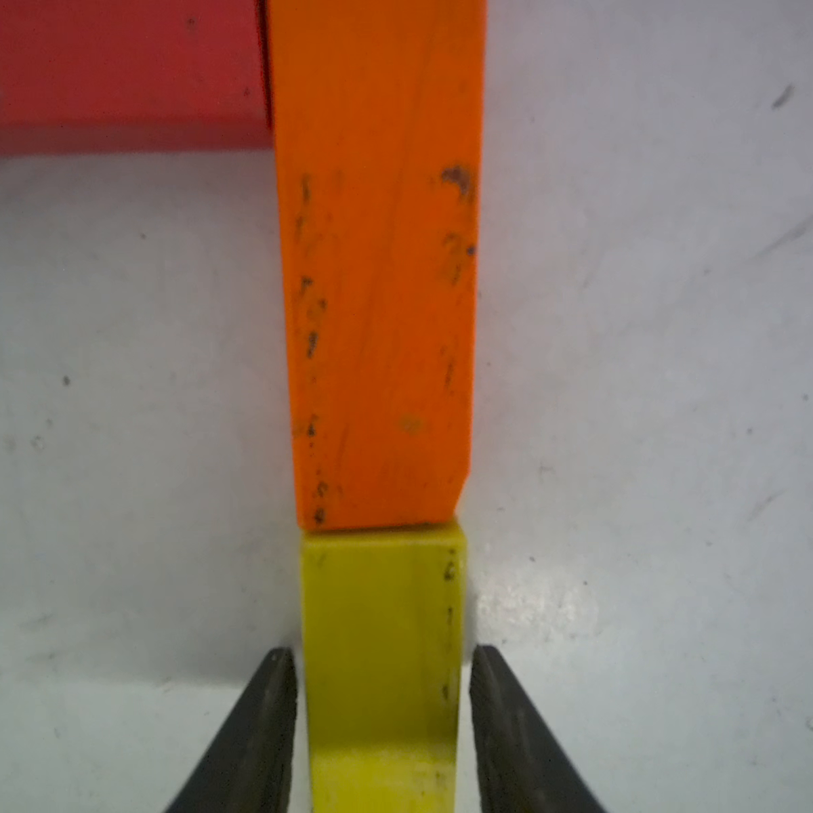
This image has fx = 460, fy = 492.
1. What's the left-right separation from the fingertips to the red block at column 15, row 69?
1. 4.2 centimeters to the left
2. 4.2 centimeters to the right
1
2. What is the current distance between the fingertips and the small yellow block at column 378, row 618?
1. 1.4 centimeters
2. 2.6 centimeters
2
